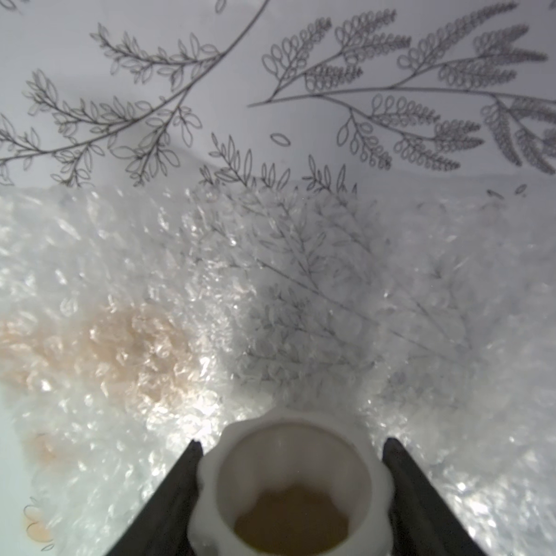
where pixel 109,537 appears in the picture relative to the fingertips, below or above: below
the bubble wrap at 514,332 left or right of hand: right
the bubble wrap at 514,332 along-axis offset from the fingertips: 19 millimeters
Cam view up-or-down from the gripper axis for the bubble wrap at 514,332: up
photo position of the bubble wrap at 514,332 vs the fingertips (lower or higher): higher
